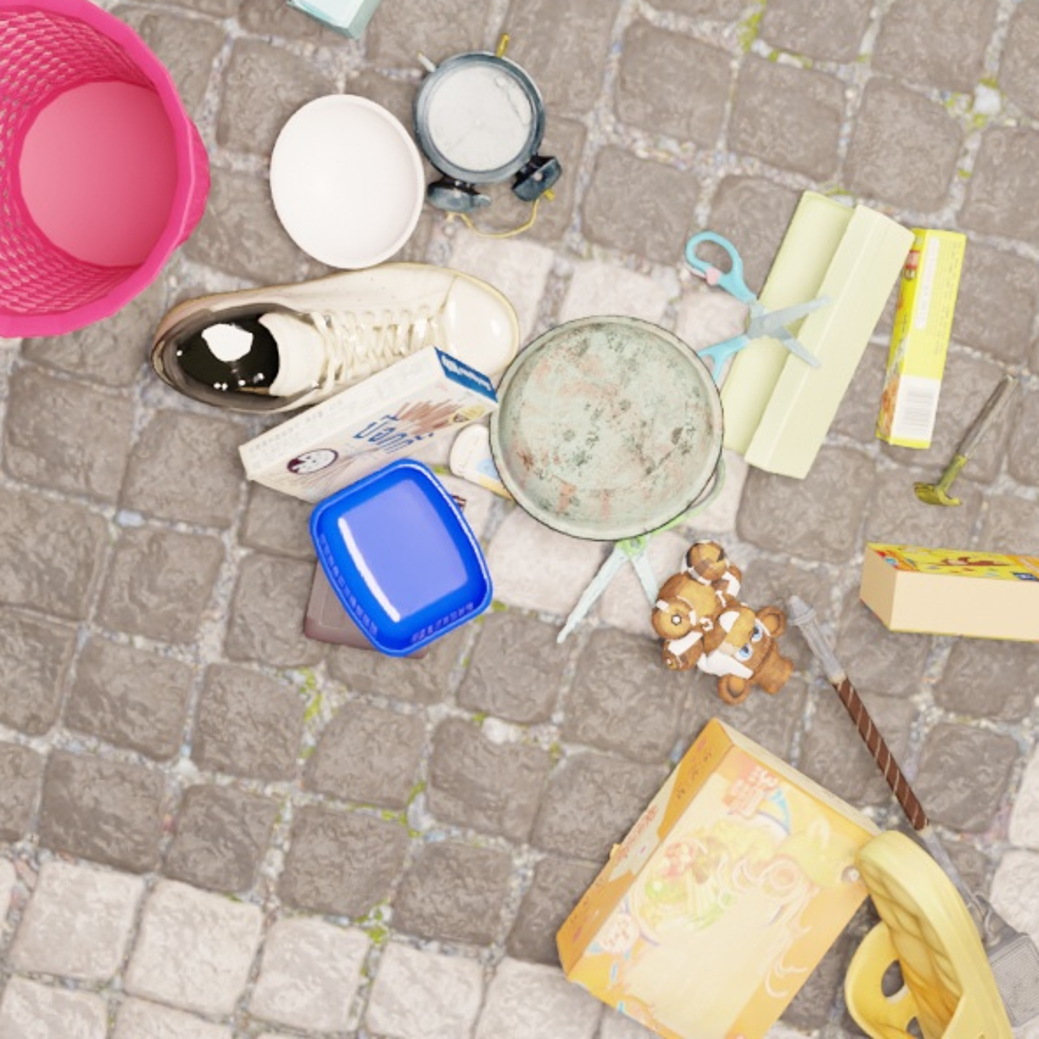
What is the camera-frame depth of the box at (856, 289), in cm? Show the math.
Edges: (863, 205), (752, 467)
Actual size across the line of sight: about 19.2 cm
Size in pixels = sqrt((863 - 752)^2 + (467 - 205)^2) = 285 px
Focal length: about 1610 px
Depth = focal length * actual size / size in pixels = 1610 * 19.2 / 285 = 108.5 cm
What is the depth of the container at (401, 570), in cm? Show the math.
Edges: (354, 481), (443, 636)
Actual size across the line of sight: about 11.8 cm
Size in pixels = sqrt((443 - 354)^2 + (636 - 481)^2) = 179 px
Depth = focal length * actual size / size in pixels = 1610 * 11.8 / 179 = 106.1 cm
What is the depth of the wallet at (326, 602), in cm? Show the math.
Edges: (457, 492), (356, 649)
Actual size across the line of sight: about 12.8 cm
Size in pixels = sqrt((457 - 356)^2 + (649 - 492)^2) = 187 px
Depth = focal length * actual size / size in pixels = 1610 * 12.8 / 187 = 110.2 cm
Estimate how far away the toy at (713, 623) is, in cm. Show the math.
Edges: (669, 576), (777, 692)
Actual size across the line of sight: about 10.8 cm
Size in pixels = sqrt((777 - 669)^2 + (692 - 576)^2) = 158 px
Depth = focal length * actual size / size in pixels = 1610 * 10.8 / 158 = 110.1 cm
